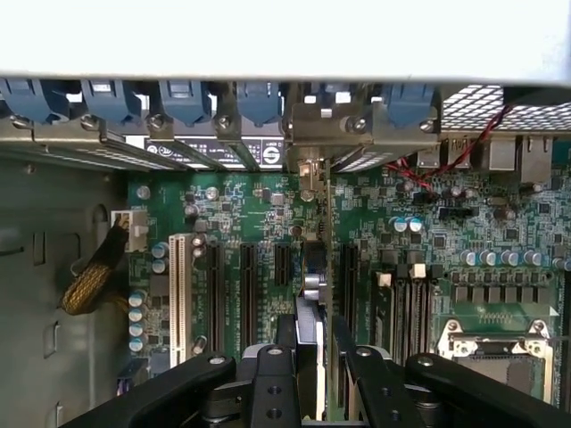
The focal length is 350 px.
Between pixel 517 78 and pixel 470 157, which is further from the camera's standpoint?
pixel 470 157

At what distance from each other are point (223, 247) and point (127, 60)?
16.0 centimetres

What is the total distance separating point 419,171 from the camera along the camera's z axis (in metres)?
0.21

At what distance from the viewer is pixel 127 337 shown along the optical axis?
225mm

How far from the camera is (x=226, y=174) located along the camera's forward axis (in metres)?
0.22

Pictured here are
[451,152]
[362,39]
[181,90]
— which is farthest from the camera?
[451,152]

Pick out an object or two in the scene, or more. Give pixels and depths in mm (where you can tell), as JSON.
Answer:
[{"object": "gpu", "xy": [320, 267]}, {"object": "motherboard", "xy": [259, 201], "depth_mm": 216}]

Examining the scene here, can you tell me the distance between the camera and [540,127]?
16.6 cm

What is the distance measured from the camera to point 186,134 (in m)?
0.11

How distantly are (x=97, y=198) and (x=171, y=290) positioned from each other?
0.220 ft

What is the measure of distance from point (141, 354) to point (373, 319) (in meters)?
0.15

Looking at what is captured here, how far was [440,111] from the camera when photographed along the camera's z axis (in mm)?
107

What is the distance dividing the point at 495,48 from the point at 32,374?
191mm

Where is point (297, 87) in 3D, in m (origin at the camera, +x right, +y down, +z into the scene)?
(0.004, -0.038, 0.101)

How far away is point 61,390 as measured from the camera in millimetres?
162

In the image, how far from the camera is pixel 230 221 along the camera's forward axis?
0.22 m

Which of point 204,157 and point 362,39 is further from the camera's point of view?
point 204,157

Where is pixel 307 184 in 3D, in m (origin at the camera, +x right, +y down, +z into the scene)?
(0.013, -0.020, 0.207)
